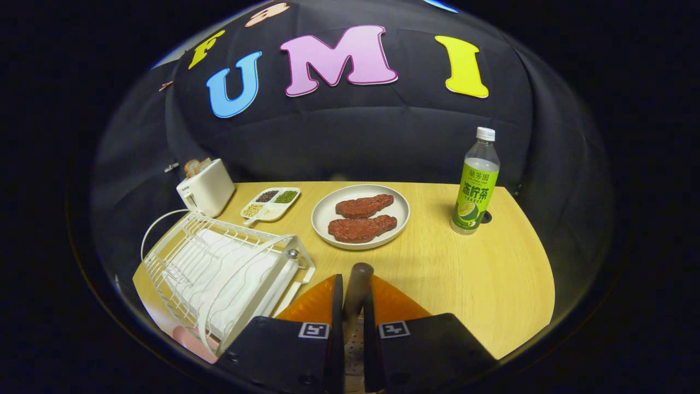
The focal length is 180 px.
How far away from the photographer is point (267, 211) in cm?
41.0

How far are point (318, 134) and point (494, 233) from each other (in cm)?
54.6

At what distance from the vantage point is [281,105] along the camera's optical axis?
457 millimetres

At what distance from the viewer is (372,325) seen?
7.1 cm

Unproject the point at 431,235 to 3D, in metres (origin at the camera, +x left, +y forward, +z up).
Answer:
(-0.134, 0.288, -0.062)

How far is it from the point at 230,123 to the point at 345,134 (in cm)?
48.6

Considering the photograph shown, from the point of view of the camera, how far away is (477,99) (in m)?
0.34

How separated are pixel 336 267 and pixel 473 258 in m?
0.22

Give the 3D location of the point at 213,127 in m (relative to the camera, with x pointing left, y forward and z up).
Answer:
(0.626, 0.529, 0.388)

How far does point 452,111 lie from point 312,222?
50.1 cm

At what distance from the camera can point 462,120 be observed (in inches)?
15.63

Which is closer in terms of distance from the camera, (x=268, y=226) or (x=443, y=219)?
(x=443, y=219)

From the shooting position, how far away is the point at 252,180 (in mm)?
684

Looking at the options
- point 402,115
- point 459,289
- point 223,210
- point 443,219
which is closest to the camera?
point 459,289

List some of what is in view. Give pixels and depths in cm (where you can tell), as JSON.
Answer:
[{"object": "white wire dish rack", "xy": [219, 268]}, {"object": "green-labelled bottle", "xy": [476, 183], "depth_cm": 21.7}, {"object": "white toaster", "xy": [206, 186], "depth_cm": 40.3}, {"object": "spoon", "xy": [359, 272]}, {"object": "orange plate", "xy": [396, 306], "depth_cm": 8.8}]

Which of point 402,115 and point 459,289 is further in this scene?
point 402,115

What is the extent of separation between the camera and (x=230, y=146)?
23.07 inches

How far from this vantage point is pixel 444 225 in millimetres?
300
